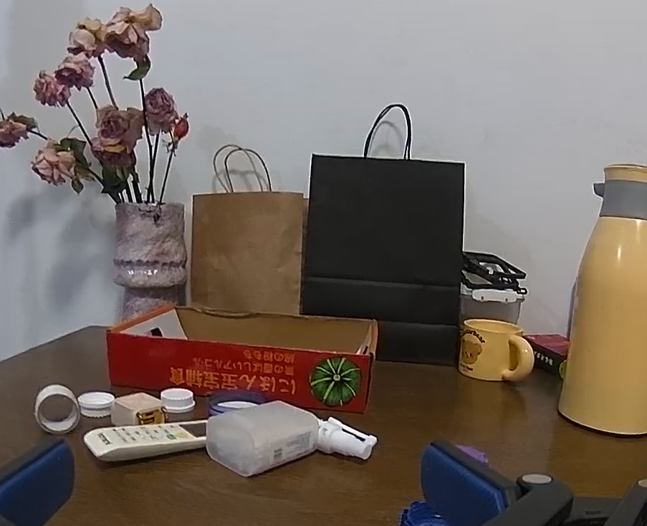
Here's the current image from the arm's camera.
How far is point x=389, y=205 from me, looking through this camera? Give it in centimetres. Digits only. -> 85
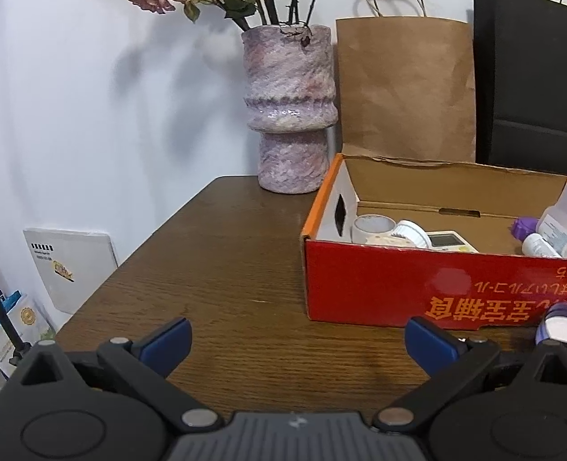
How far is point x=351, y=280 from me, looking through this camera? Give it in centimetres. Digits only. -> 22
